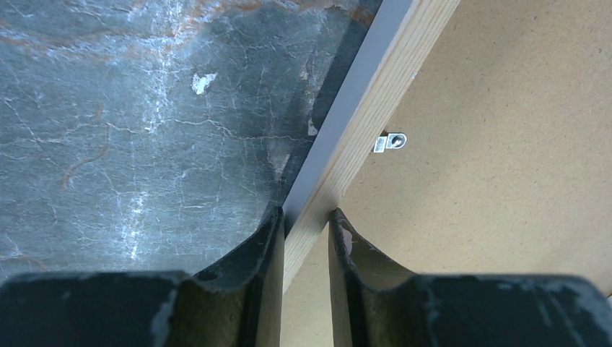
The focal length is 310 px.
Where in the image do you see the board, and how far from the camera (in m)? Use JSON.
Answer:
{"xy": [505, 181], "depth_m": 0.162}

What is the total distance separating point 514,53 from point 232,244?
155mm

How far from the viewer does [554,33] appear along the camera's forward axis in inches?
4.66

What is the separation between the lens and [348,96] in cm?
11.6

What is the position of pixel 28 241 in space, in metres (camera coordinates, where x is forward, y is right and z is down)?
(0.142, -0.129, 0.030)

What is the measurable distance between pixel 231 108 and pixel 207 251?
0.278 ft

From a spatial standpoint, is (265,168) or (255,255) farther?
(265,168)

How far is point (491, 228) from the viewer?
18.3cm

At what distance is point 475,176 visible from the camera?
0.155 meters

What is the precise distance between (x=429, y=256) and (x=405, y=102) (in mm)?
106

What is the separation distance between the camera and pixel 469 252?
193 mm

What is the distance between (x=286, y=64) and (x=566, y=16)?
106 mm

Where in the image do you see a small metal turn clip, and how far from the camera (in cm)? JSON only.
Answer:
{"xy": [390, 142], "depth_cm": 13.3}

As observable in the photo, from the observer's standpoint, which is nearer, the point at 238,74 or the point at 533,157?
the point at 238,74

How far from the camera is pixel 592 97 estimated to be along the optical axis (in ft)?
0.462

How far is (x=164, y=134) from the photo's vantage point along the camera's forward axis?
0.123 meters

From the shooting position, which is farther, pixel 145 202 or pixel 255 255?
pixel 145 202

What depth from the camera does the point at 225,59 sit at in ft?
0.362

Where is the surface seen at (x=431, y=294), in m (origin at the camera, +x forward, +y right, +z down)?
(0.033, 0.013, 0.013)
